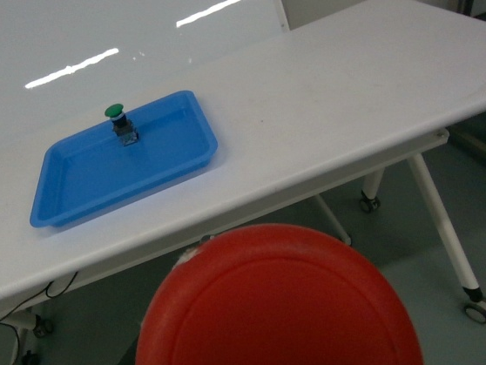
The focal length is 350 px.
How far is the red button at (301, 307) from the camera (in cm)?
7.5
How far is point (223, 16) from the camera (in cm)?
84.1
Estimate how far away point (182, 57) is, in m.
0.860
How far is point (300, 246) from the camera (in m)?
0.077
